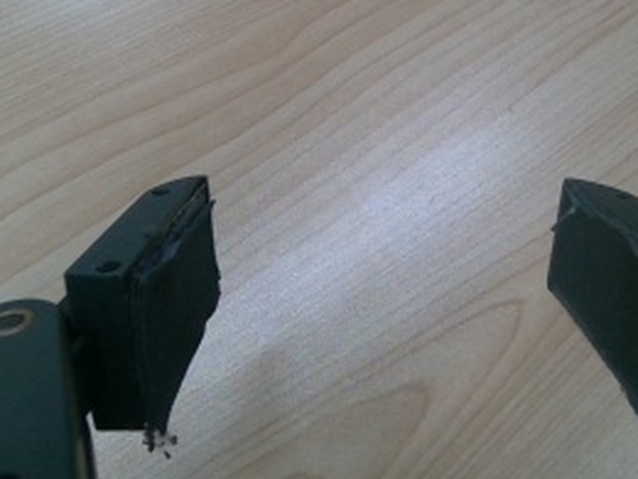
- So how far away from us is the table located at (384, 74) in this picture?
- 19.1 centimetres
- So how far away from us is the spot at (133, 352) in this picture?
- 7.6 centimetres
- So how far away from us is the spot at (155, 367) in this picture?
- 8.1 centimetres
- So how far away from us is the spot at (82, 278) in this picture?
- 7.4 centimetres
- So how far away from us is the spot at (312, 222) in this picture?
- 16.6 centimetres
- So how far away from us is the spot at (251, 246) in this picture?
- 16.3 centimetres
